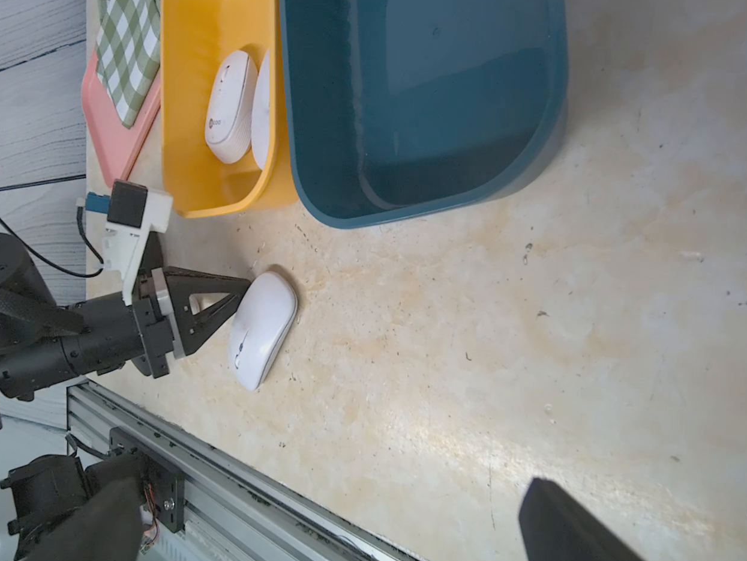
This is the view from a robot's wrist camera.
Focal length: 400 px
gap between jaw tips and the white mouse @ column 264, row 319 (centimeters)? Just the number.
28.2
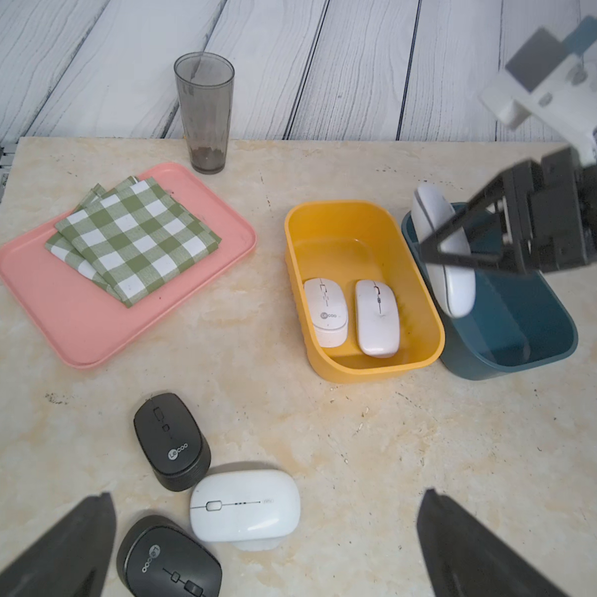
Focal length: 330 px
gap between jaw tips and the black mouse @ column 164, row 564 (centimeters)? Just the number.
25.7
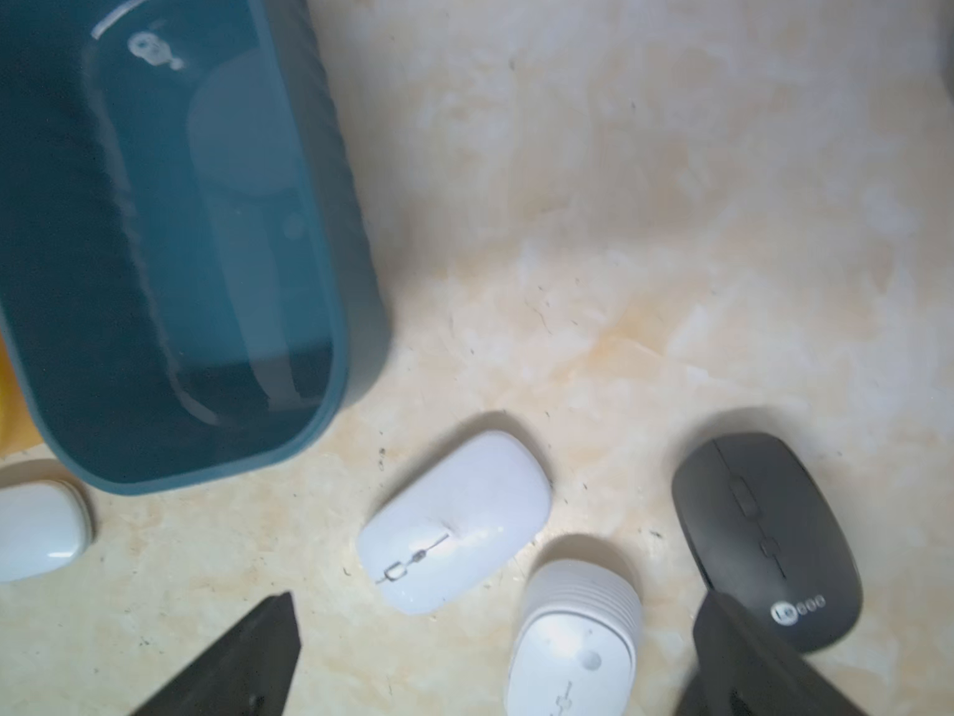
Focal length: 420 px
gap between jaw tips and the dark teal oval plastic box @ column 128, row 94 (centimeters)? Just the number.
30.0
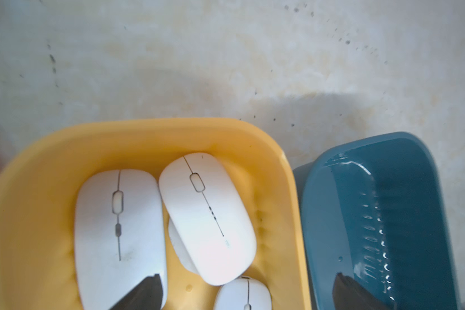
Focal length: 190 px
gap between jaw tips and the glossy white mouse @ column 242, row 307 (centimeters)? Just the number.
8.0
